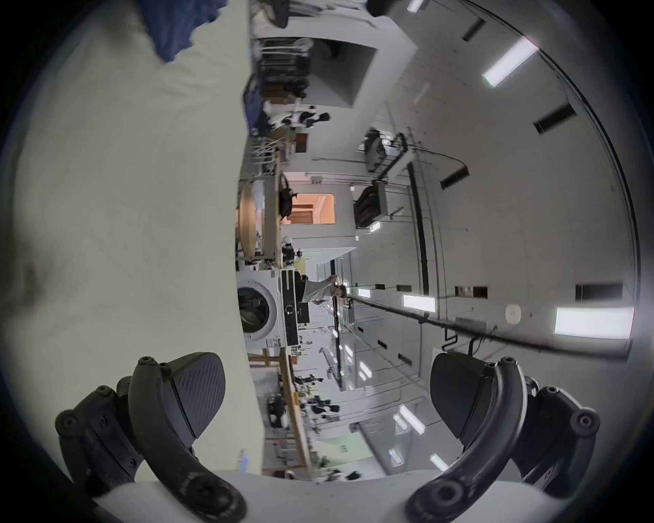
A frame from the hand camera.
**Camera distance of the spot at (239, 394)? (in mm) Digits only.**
603

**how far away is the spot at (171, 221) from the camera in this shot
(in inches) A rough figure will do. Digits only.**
12

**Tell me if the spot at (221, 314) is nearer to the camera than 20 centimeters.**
no

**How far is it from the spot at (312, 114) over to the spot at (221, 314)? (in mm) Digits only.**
3833

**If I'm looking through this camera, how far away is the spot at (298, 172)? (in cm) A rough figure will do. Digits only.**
573

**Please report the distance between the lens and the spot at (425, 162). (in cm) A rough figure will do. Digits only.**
544

